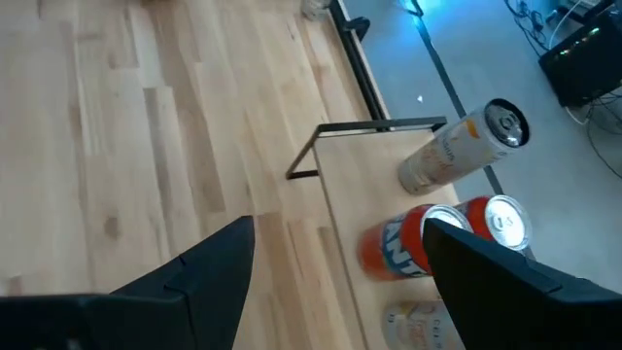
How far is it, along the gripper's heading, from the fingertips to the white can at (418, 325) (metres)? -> Around 0.128 metres
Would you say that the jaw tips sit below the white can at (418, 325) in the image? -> No
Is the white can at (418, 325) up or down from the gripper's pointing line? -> Down
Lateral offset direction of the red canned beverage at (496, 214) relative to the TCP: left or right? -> Right
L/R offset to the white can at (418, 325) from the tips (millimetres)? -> Right by 83 millimetres
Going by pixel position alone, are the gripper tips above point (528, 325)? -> Yes
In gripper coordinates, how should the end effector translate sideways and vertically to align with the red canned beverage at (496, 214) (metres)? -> Right by 0.162 metres and down by 0.086 metres
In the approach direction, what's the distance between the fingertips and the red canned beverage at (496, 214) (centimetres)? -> Around 17.4 centimetres
